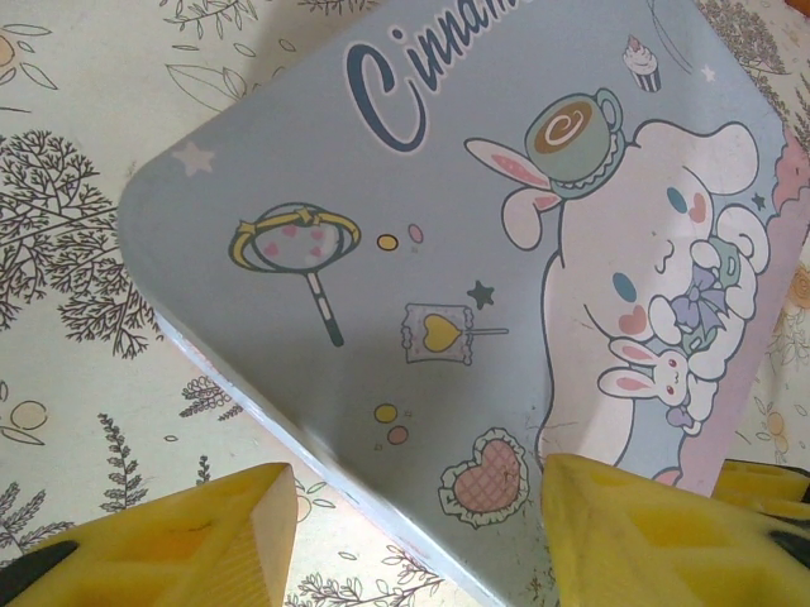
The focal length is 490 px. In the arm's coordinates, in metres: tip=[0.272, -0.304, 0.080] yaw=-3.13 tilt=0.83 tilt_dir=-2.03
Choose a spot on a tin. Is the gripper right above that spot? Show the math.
Tin: at (380, 252)
Where the gripper would land: (415, 484)
Error right in the image ≈ -0.009 m
Error up in the image ≈ 0.045 m
Image right, in the arm's axes = (cos(yaw), sin(yaw)) = (cos(-3.13), sin(-3.13)) = (-1.000, -0.012)
Image up, in the arm's axes = (-sin(yaw), cos(yaw)) = (0.012, -1.000)
Move = error right × image right + error up × image up = -0.009 × (-1.000, -0.012) + 0.045 × (0.012, -1.000) = (0.010, -0.045) m
Target = tip + move = (0.272, -0.304) + (0.010, -0.045) = (0.282, -0.349) m
Length of the move = √(0.010² + (-0.045)²) = 0.046 m
Lined up (within 0.02 m)? 0.046 ≥ 0.02, so no
